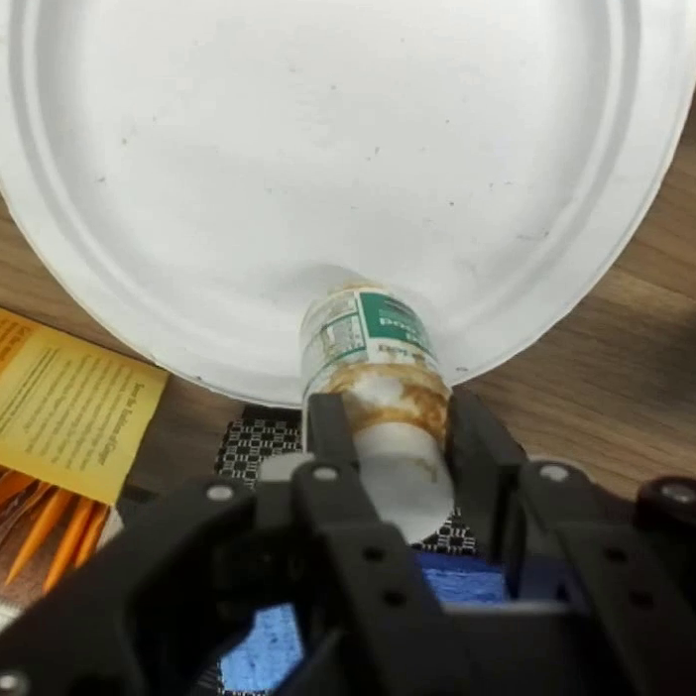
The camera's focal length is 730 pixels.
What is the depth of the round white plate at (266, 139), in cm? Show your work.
Real size: about 21.0 cm
Edge pixels: (3, 193), (653, 193)
Apparent size = 653 - 3 = 650 px
Distance from the camera = focal length * real size / apparent size = 730 * 21.0 / 650 = 23.6 cm
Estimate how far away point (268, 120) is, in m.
0.244
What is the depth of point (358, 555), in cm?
9.7
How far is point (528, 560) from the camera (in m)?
0.122
